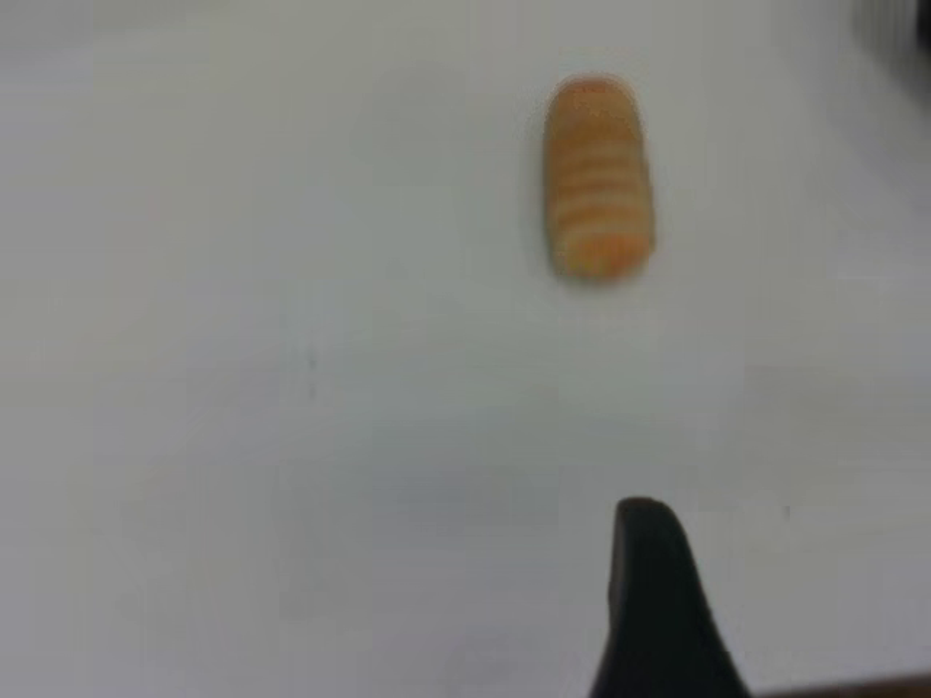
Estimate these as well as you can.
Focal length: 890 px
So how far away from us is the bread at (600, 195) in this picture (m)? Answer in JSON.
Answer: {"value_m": 0.525}
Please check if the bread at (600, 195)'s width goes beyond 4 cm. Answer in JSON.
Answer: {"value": true}
